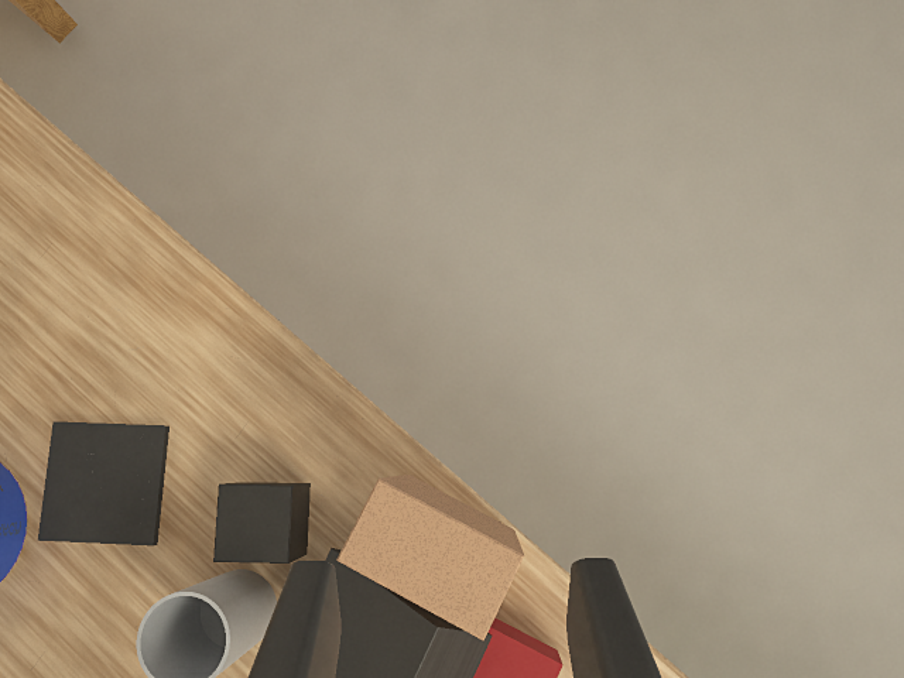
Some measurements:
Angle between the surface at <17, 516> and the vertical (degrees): 0
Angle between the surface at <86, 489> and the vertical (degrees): 90
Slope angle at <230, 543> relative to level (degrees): 0
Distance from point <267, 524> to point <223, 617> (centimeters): 5.3
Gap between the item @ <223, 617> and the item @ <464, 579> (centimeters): 6.5
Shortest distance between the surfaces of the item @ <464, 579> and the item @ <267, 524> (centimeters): 3.9
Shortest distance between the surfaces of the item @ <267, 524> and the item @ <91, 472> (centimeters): 4.5
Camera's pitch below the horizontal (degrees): 80
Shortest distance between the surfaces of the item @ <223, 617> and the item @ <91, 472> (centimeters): 3.8
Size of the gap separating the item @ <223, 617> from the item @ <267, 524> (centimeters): 0.8
